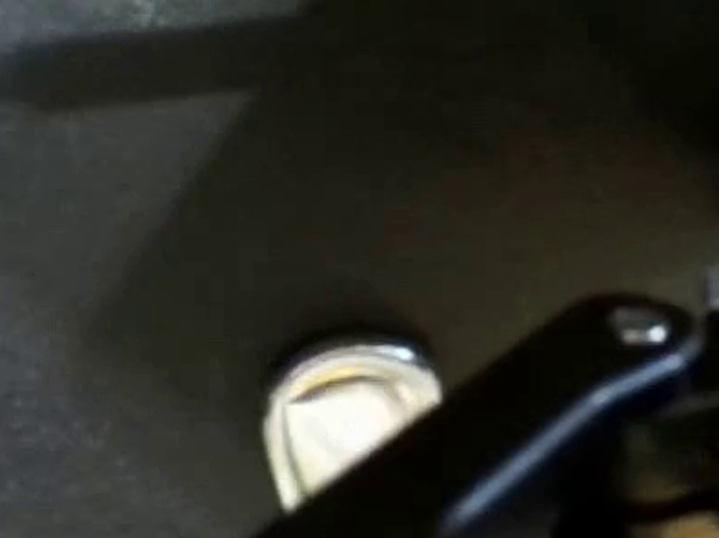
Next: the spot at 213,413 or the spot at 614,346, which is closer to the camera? The spot at 614,346
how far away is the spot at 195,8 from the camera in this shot ~16.3 cm
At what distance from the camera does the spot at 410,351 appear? ~18.1 cm
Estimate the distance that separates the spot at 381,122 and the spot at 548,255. ~2.9 cm
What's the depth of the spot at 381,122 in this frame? ~16.9 cm
